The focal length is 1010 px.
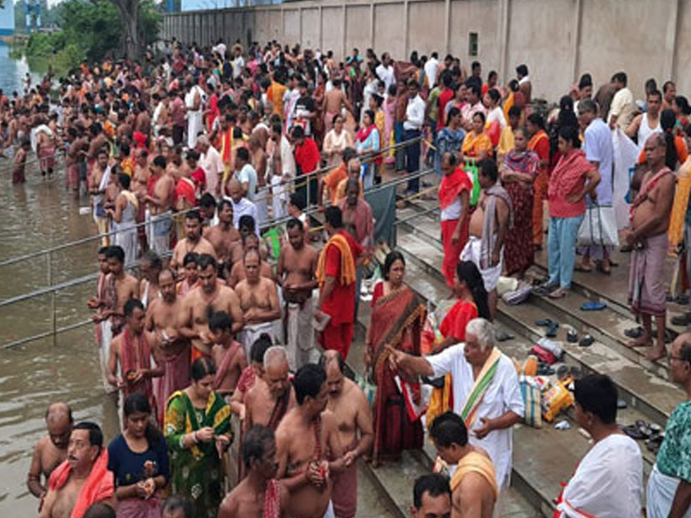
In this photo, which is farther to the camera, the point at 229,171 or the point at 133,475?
the point at 229,171

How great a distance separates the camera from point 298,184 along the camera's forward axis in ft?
46.4

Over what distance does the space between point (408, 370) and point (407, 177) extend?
7.73 m

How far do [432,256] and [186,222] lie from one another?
3698 millimetres

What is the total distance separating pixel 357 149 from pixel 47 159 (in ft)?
38.8

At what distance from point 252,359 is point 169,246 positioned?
7.23 meters

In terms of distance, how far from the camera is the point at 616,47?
652 inches

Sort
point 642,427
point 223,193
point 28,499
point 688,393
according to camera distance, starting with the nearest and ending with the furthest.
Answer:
point 688,393 → point 642,427 → point 28,499 → point 223,193

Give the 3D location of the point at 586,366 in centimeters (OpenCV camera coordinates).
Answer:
(199, 89, 837)

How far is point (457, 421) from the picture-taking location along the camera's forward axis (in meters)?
5.03

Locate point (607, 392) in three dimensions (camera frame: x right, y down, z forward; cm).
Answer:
(123, 63, 475)

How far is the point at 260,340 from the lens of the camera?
709cm

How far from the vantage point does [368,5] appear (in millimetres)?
27754

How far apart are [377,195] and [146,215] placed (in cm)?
374

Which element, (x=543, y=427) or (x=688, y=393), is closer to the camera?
(x=688, y=393)

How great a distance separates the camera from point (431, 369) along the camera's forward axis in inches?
242

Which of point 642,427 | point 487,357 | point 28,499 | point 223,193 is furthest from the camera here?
point 223,193

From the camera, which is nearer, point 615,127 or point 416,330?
point 416,330

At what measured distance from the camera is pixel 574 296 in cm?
993

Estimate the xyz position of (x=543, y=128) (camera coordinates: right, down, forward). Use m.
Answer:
(2.08, -1.37, 10.69)

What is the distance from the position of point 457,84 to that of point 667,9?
3.26 metres

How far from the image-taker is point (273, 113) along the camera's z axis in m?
19.4

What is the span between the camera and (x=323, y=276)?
8.73 meters
